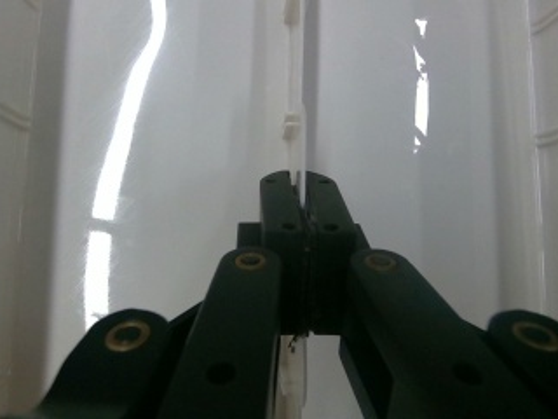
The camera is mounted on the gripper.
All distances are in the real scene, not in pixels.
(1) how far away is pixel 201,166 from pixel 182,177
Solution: About 0.010 m
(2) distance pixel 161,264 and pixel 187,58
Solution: About 0.101 m
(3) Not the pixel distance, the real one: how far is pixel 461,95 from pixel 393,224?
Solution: About 0.074 m
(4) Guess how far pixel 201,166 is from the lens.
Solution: About 0.181 m
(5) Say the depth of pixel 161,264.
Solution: About 0.176 m
